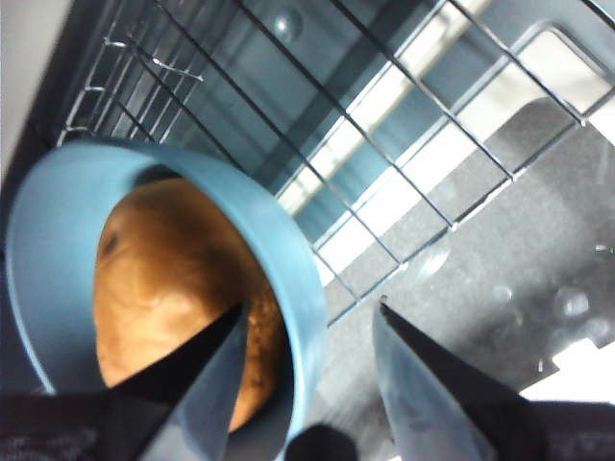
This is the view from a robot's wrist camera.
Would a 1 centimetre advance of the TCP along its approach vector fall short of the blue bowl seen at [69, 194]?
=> yes
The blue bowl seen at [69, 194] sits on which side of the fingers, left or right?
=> left
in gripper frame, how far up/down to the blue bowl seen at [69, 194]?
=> up by 3.0 cm
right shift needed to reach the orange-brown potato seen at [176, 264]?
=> no
